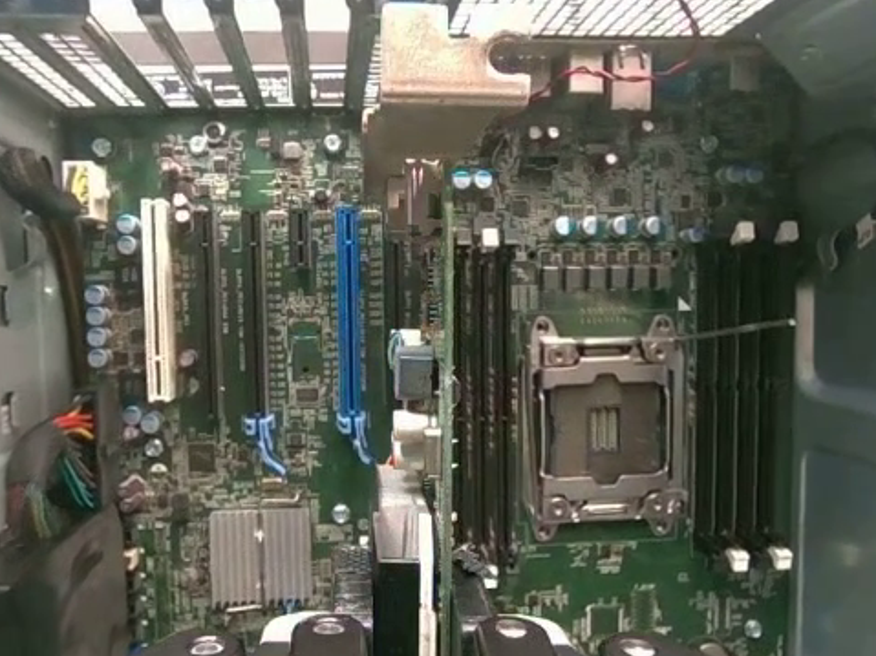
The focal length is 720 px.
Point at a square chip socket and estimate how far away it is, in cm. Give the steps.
Location: (604, 412)
Edges: (602, 339), (605, 522)
Span in pixels = √((605 - 602)² + (522 - 339)²) = 183 px
True span ≈ 8.4 cm
Depth = focal length × true span / span in pixels = 720 × 8.4 / 183 = 33.0 cm
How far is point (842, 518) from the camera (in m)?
0.306
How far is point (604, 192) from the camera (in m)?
0.324
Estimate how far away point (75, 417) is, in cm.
28.5
